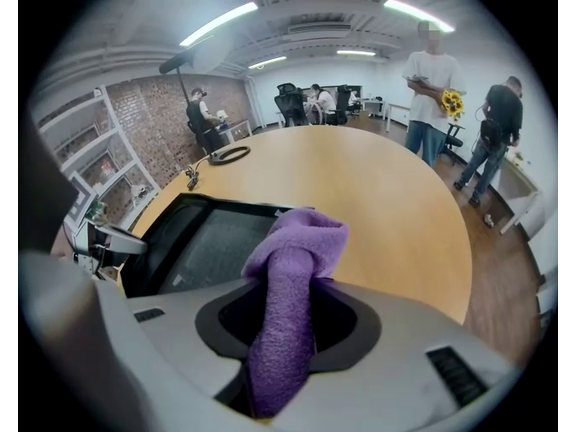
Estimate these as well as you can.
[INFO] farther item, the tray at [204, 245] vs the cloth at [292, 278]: the tray
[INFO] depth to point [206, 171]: 16 inches
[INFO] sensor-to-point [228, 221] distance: 7 inches
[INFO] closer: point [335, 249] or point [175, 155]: point [335, 249]
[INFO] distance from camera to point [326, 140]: 15 inches
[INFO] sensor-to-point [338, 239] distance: 4 inches
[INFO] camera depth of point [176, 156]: 66 inches
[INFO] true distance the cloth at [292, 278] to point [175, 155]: 108 inches
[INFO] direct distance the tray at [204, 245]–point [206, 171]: 14 inches
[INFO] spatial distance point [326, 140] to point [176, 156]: 102 inches
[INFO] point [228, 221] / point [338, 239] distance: 6 inches
